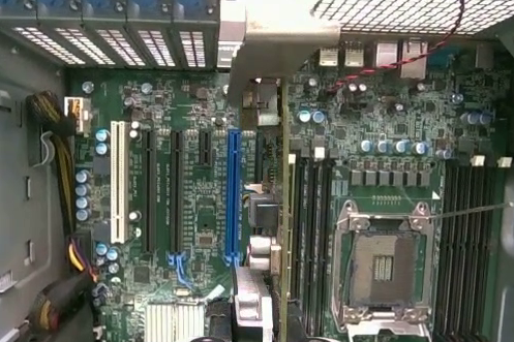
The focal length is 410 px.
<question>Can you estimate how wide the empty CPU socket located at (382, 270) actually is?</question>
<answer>Approximately 4.8 cm</answer>
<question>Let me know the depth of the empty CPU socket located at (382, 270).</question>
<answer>Approximately 30.9 cm</answer>
